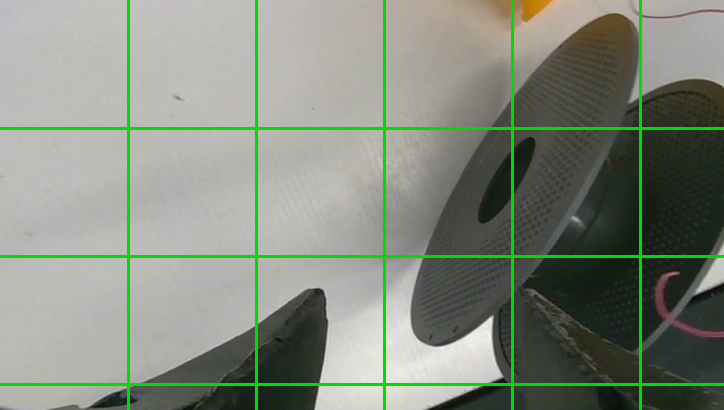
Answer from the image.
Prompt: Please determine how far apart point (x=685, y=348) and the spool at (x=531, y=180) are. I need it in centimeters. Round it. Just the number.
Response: 28

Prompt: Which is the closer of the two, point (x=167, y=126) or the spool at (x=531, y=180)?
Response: spool at (x=531, y=180)

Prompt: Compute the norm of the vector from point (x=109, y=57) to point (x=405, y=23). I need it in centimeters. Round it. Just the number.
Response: 20

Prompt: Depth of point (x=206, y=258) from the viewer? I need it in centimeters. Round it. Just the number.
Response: 38

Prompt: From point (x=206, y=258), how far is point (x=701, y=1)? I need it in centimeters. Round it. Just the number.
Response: 43

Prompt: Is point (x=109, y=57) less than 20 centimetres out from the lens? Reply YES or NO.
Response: NO

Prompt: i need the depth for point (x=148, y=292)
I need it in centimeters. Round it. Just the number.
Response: 38

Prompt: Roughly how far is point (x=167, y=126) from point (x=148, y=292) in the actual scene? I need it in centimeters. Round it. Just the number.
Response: 11

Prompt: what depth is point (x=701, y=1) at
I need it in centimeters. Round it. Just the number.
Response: 39

